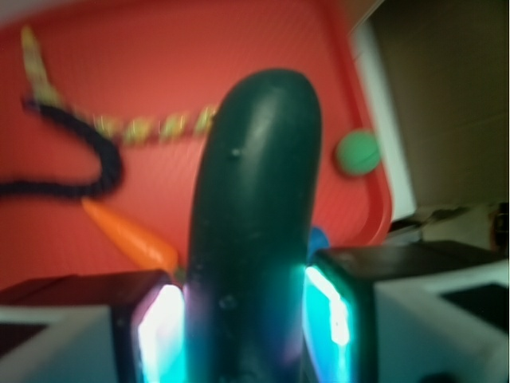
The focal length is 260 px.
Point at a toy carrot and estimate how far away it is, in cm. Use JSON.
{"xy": [147, 250], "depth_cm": 21.4}
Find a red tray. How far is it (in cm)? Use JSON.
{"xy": [128, 59], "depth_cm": 23.7}
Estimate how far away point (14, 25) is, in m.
0.220
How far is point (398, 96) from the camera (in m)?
0.283
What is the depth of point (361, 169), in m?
0.247
